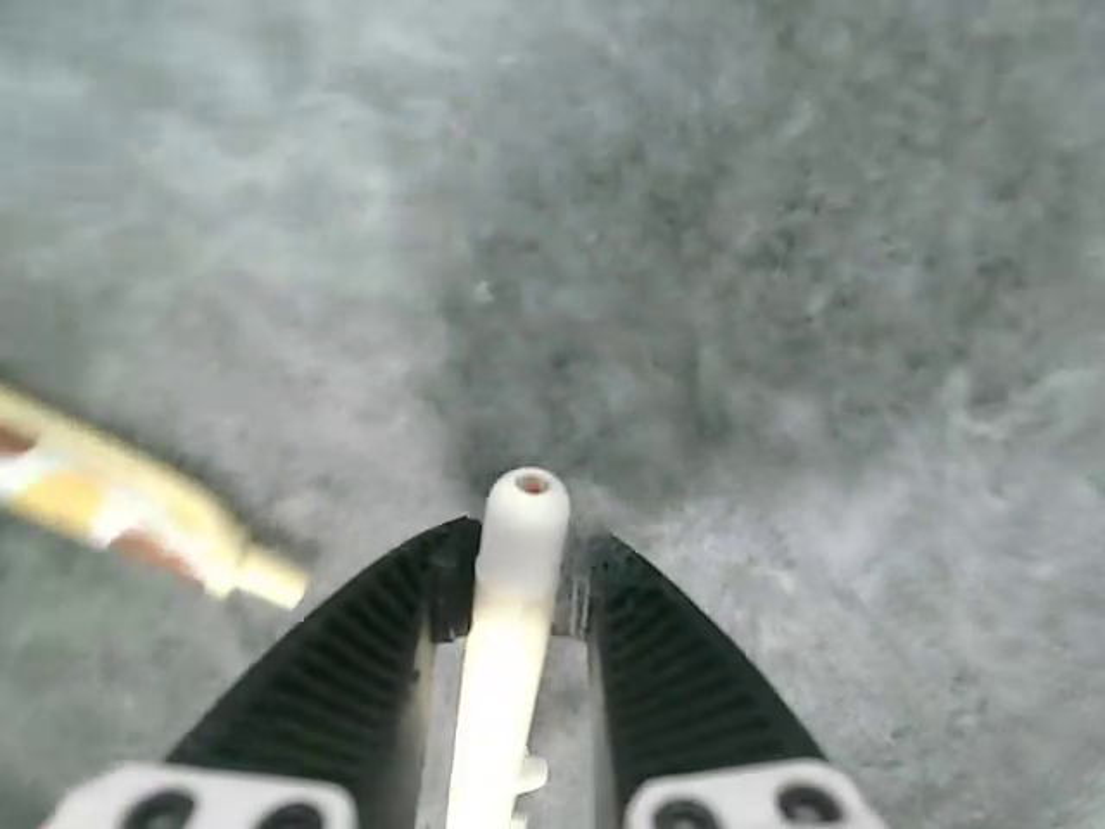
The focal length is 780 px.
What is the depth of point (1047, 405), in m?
0.122
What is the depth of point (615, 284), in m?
0.115
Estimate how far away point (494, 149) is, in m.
0.107
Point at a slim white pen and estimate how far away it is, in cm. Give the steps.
Pixel: (506, 667)
Endpoints: (465, 645), (546, 654)
Size in pixels = sqrt((546 - 465)^2 + (654 - 645)^2) = 81 px
True size: about 1.3 cm
Depth = focal length * true size / size in pixels = 780 * 1.3 / 81 = 12.5 cm
